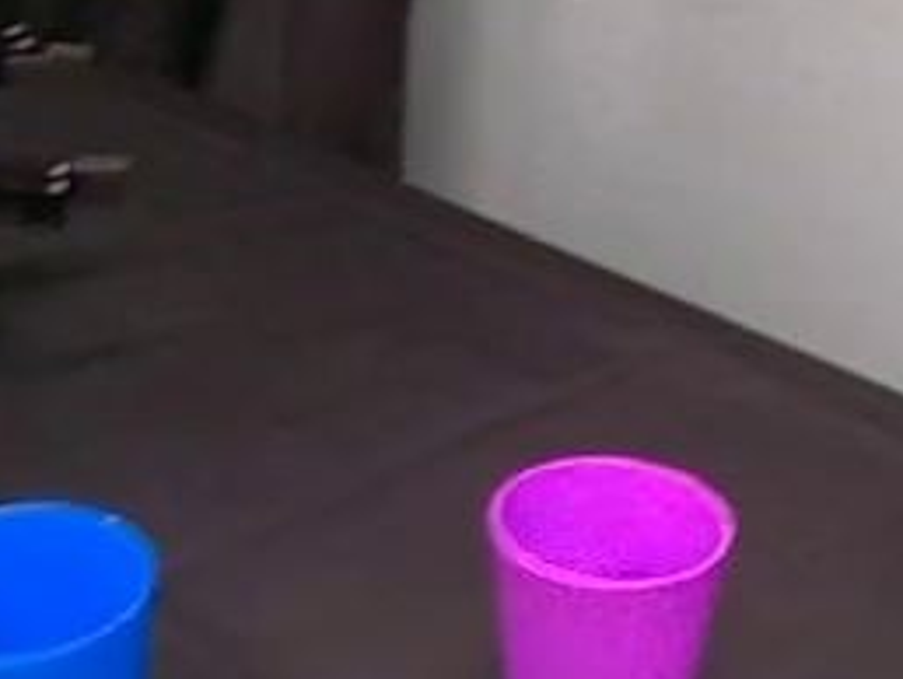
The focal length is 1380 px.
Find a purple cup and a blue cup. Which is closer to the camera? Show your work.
Purple cup: at (614, 547), depth: about 39.8 cm
Blue cup: at (8, 617), depth: about 35.3 cm
Compare the depths: 35.3 < 39.8
Closer to the camera: blue cup
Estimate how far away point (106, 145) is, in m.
0.855
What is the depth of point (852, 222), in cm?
92.6
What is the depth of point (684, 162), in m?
1.020
